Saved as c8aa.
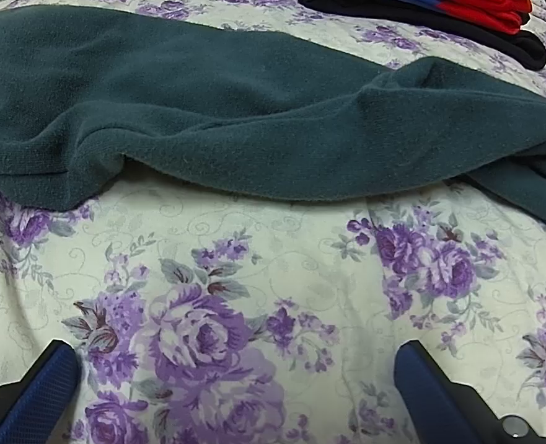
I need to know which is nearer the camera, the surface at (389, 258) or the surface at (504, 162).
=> the surface at (389, 258)
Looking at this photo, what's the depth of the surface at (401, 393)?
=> 3.7 inches
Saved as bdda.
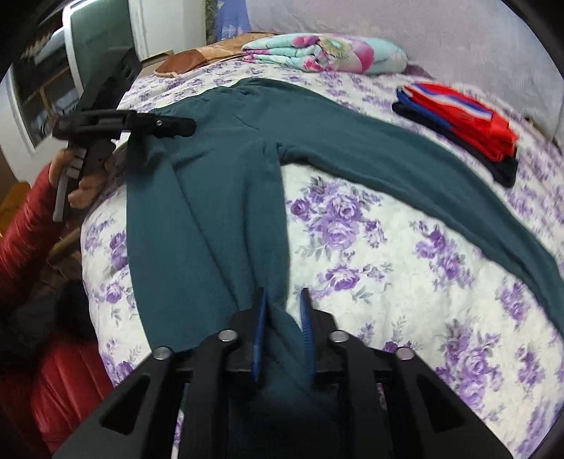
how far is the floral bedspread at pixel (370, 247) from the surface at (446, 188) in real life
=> 4.9 inches
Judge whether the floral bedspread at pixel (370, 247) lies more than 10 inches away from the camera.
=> no
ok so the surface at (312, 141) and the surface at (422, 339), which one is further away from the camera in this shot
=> the surface at (312, 141)
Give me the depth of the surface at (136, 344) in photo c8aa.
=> 3.9 inches
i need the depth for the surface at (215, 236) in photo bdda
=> 5.5 inches
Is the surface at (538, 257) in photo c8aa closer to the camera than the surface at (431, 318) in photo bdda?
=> no
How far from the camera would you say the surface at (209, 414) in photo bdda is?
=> 1.6 inches
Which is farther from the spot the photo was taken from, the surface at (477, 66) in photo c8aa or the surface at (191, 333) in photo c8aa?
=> the surface at (477, 66) in photo c8aa
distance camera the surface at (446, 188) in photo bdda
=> 6.7 inches
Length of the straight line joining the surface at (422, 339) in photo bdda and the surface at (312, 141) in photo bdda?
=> 8.0 inches
